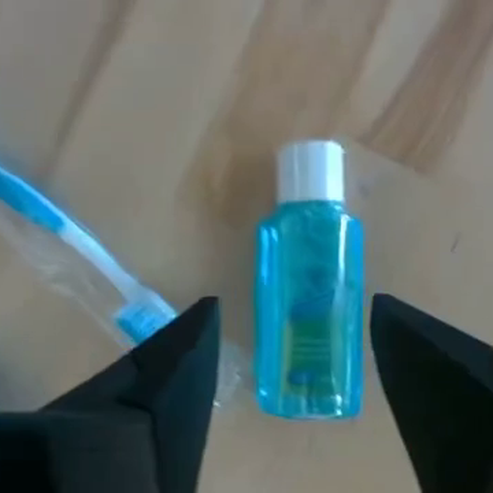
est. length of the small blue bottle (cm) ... 8.3
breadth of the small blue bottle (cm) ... 3.4
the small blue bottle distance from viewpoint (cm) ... 13.0
